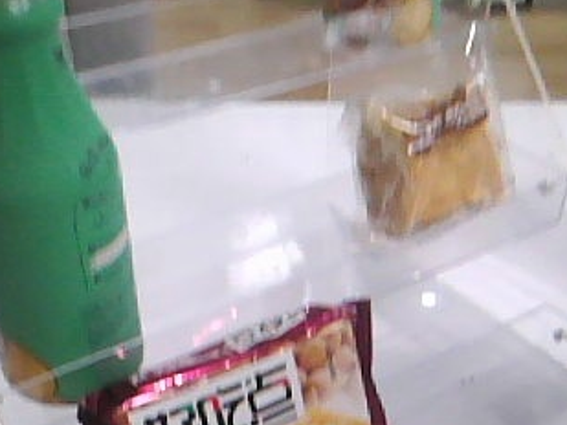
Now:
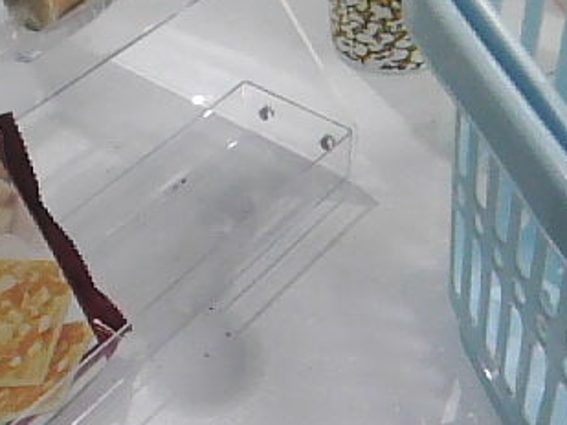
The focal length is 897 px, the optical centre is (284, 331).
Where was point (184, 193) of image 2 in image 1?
[471, 389]
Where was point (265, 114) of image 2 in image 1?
[558, 338]
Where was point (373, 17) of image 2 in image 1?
out of view
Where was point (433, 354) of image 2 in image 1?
out of view
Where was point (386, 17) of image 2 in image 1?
out of view
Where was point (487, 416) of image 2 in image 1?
out of view
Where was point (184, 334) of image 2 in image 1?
out of view
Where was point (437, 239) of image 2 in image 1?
out of view
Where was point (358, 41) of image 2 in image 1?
out of view
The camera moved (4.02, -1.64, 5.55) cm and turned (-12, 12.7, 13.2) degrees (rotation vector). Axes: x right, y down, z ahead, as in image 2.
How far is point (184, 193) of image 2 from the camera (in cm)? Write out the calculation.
In image 1: (471, 389)
Lens distortion: small
With the camera's turn undone = (471, 389) rotated by (12, -12.7, -13.2) degrees = (258, 181)
Shift in x = 258 - 184 = 74 px
Pixels from centre = 258 - 284 = -26 px
Depth = (focal length * move right - pixels from centre * move ahead) / shift = (897 * 4.02 - (-26) * 5.55) / 74 = (3605.94 - (-144.3)) / 74 = 3750.24 / 74 = 50.7 cm
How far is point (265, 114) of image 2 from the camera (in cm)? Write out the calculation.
In image 1: (558, 338)
Lens distortion: small
With the camera's turn undone = (558, 338) rotated by (12, -12.7, -13.2) degrees = (330, 112)
Shift in x = 330 - 265 = 65 px
Pixels from centre = 330 - 284 = 46 px
Depth = (focal length * move right - pixels from centre * move ahead) / shift = (897 * 4.02 - 46 * 5.55) / 65 = (3605.94 - 255.3) / 65 = 3350.64 / 65 = 51.5 cm
